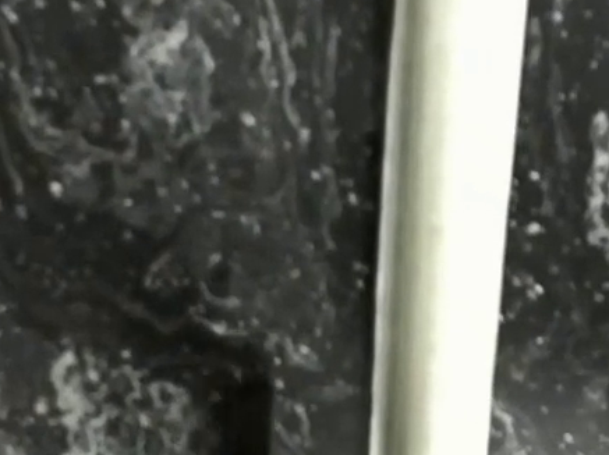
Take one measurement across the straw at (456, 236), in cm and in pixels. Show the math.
Real size ≈ 1.8 cm
Edge pixels: (378, 230), (505, 241)
Apparent size = √((505 − 378)² + (241 − 230)²) = 127 px
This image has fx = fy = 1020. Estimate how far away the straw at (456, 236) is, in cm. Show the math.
Distance from the camera = focal length × real size ÷ apparent size = 1020 × 1.8 ÷ 127 = 14.5 cm
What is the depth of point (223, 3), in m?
0.145
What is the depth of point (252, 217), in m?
0.155
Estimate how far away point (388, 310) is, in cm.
15.4
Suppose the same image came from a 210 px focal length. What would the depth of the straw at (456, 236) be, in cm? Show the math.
Distance from the camera = focal length × real size ÷ apparent size = 210 × 1.8 ÷ 127 = 3.0 cm
